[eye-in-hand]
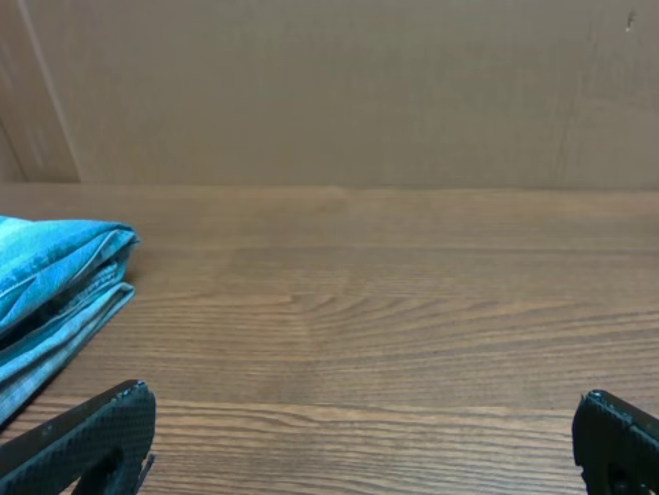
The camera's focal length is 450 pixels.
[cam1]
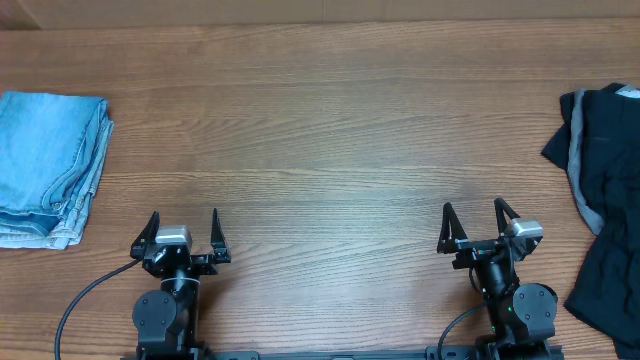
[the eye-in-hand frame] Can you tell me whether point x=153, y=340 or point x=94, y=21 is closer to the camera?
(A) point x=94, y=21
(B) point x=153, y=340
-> B
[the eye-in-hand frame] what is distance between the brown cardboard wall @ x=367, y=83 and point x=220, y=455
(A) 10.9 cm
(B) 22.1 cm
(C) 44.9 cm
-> C
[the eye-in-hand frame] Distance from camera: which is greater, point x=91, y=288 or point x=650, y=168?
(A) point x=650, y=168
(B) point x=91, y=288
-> A
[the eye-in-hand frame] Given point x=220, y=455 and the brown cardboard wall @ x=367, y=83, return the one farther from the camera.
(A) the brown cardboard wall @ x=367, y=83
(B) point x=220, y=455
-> A
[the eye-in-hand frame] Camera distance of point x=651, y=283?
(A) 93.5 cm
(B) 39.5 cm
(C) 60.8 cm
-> B
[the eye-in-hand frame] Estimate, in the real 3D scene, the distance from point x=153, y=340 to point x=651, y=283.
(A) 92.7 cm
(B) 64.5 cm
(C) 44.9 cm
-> C
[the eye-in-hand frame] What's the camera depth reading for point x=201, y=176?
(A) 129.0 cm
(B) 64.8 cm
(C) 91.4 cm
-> B
